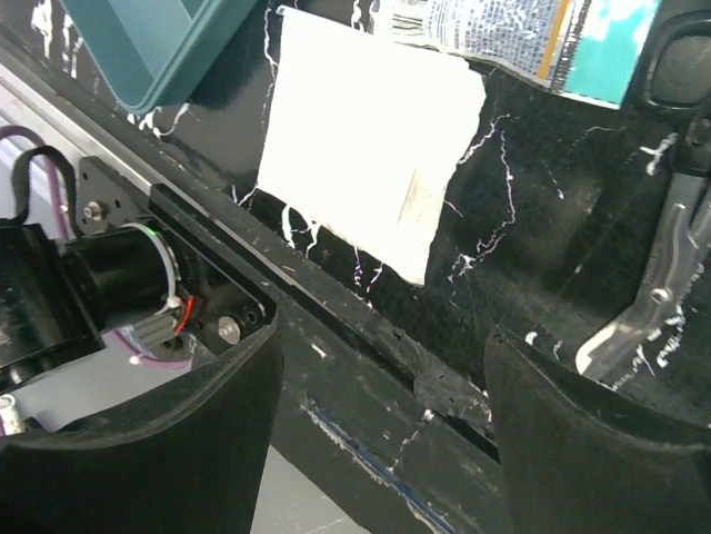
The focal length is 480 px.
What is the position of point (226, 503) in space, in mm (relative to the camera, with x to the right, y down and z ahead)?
(-26, 47, 98)

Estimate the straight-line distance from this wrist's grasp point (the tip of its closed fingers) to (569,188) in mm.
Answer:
94

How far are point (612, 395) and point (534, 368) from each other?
1.7 centimetres

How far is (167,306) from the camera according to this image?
13.21 inches

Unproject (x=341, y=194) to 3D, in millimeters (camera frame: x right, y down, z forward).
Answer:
(-6, -36, 240)

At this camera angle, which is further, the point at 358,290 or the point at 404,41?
the point at 358,290

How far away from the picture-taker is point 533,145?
0.182 m

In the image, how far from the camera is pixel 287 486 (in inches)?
13.80

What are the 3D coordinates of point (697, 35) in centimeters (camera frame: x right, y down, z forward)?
(10.7, -7.2, 14.2)

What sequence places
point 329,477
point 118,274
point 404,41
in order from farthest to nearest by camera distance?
point 329,477, point 118,274, point 404,41

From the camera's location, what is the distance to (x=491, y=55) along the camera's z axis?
6.87 inches

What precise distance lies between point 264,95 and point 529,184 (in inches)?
5.70

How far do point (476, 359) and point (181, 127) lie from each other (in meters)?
0.221

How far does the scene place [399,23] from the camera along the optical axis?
18.8cm

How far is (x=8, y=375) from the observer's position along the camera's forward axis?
0.797ft

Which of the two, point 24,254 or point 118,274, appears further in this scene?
point 118,274

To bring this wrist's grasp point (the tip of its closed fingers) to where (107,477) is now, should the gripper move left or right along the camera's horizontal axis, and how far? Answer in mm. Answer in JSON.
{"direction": "left", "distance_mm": 38}

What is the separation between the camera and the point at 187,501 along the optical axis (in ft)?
0.262

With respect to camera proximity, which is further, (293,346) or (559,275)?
(293,346)

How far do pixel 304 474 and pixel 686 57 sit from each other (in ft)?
1.034

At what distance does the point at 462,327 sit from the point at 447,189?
6.6cm

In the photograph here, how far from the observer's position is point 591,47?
6.17 inches

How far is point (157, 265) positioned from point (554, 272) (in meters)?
0.244

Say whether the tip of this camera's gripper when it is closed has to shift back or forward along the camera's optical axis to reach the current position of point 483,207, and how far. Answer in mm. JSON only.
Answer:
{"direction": "forward", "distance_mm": 53}

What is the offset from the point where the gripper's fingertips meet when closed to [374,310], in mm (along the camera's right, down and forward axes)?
(2, 3, 107)

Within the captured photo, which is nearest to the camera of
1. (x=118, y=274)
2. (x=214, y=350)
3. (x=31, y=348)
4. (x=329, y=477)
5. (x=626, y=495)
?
(x=626, y=495)

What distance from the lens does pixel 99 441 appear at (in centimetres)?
6.3
